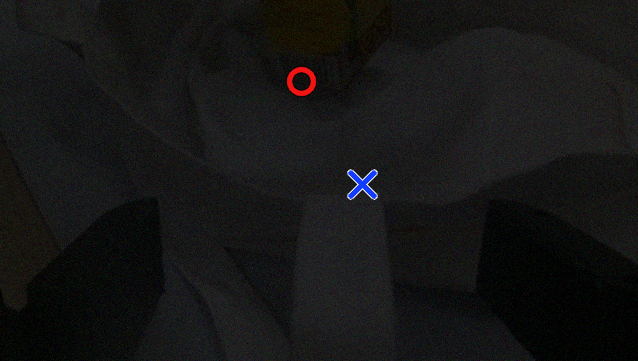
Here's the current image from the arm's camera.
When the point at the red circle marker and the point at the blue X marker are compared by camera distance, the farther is the point at the red circle marker.
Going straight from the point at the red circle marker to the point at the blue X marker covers 8.6 centimeters.
